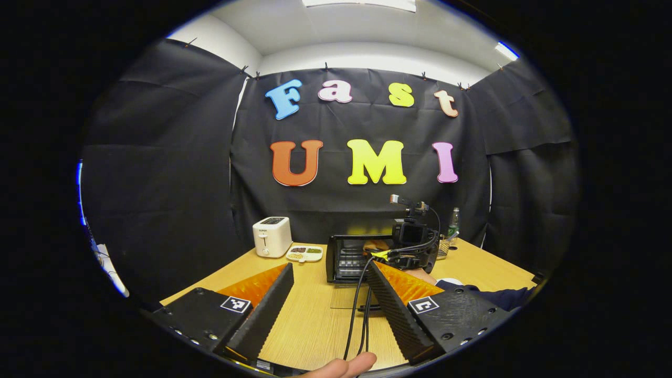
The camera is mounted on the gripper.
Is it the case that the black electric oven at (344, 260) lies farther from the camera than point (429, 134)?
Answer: no
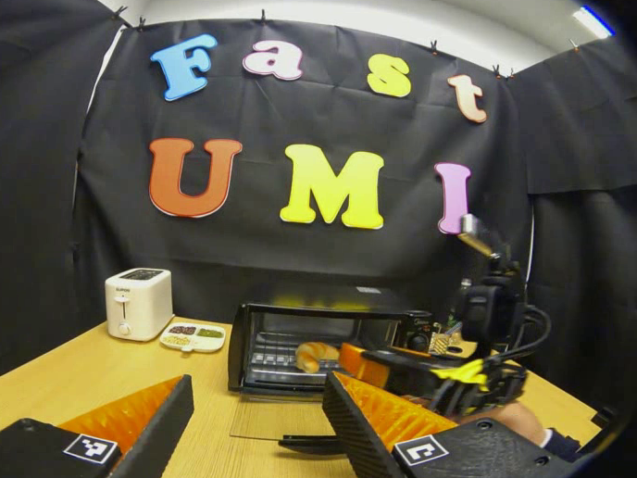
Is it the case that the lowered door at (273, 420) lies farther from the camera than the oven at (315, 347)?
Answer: no
